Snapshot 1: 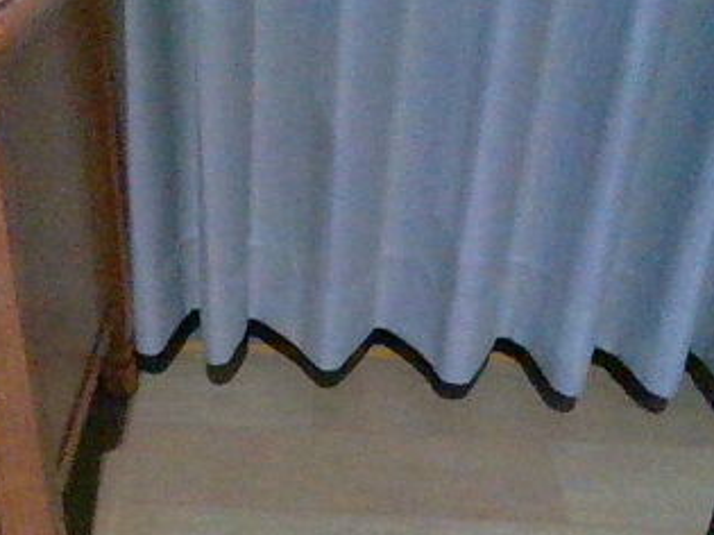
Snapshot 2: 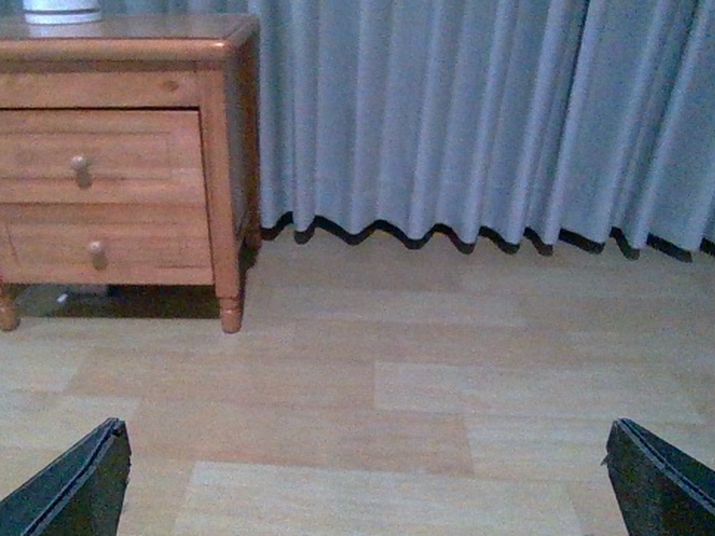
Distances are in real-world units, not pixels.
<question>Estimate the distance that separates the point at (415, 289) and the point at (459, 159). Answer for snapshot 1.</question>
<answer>approximately 0.162 meters</answer>
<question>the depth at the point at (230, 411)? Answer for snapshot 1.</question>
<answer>approximately 1.008 meters</answer>
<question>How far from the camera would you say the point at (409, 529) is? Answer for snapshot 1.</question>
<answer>approximately 0.861 meters</answer>
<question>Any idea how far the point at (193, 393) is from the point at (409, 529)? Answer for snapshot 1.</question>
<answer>approximately 0.314 meters</answer>
